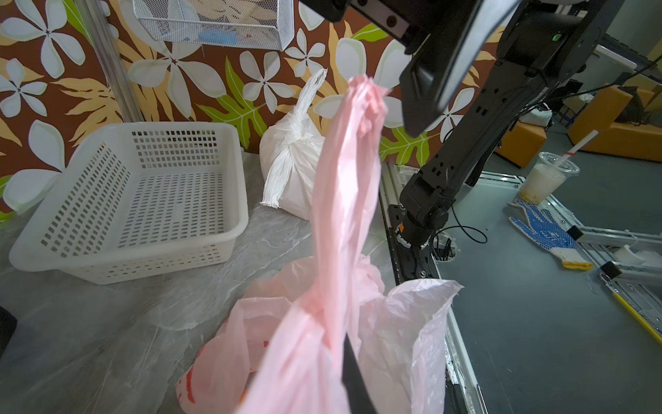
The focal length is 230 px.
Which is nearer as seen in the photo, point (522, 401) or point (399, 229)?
point (522, 401)

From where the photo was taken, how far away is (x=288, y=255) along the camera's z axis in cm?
44.7

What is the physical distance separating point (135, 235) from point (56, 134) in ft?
1.041

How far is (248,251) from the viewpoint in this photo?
1.444ft

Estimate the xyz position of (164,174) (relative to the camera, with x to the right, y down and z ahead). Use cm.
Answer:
(-39.0, -6.8, 54.8)

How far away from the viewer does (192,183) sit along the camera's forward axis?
1.771 ft

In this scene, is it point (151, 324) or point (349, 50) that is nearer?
point (151, 324)

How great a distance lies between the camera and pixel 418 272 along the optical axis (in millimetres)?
455

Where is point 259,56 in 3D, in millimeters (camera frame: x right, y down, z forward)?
(-173, -346, 576)

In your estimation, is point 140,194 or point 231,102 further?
point 231,102

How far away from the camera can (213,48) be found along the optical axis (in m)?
0.572

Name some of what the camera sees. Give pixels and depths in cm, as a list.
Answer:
- knot (302, 130): 49.2 cm
- white plastic bag (294, 168): 46.1 cm
- white perforated basket (137, 208): 46.6 cm

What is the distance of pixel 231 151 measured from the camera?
0.526m

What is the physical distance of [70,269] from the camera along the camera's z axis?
29.6cm

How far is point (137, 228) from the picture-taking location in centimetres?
43.3

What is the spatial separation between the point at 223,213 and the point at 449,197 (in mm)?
445

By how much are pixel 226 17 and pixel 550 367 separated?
889mm

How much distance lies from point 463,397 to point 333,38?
2.227ft
